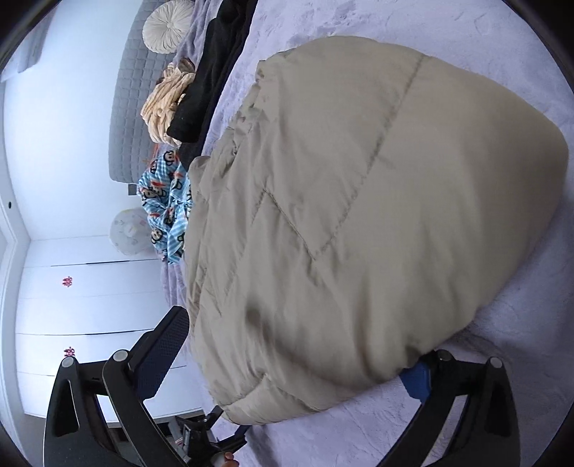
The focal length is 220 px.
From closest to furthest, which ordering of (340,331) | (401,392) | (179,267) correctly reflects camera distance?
(340,331)
(401,392)
(179,267)

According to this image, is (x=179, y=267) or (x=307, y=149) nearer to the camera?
(x=307, y=149)

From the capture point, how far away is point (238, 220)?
14.4 cm

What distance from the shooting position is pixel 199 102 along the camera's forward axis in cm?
40.4

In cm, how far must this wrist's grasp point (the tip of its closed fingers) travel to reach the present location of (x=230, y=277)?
5.0

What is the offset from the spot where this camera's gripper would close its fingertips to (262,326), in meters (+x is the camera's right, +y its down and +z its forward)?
(-0.012, 0.012, -0.002)

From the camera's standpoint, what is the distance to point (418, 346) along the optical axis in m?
0.066

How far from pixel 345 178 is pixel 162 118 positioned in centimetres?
91.0

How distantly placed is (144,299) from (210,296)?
2019mm

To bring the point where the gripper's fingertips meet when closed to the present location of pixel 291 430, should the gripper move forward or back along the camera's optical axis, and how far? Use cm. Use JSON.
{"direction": "forward", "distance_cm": 10.6}

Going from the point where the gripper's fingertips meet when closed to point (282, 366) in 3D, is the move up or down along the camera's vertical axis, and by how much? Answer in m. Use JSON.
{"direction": "down", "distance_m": 0.032}

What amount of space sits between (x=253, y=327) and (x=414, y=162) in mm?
124

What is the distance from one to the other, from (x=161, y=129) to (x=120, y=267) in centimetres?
171.6

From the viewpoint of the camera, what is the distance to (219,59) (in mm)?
347

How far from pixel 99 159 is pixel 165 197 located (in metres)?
1.422

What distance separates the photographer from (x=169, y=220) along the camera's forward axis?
27.40 inches

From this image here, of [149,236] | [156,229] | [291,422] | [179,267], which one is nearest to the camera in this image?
[291,422]

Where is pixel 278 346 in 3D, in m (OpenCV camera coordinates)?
(-0.001, 0.057, 0.117)

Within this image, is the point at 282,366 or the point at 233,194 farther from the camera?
the point at 233,194

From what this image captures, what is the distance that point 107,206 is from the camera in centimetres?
171.8

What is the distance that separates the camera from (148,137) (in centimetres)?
120.4

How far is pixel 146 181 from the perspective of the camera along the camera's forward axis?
2.240 ft

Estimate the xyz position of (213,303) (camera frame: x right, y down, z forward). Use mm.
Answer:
(-64, 55, 198)

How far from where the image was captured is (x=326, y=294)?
0.092m

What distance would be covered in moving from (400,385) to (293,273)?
11.2 centimetres

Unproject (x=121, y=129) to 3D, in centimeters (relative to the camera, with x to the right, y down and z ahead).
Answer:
(-113.0, -82.2, 110.1)

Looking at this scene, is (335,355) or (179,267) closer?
(335,355)
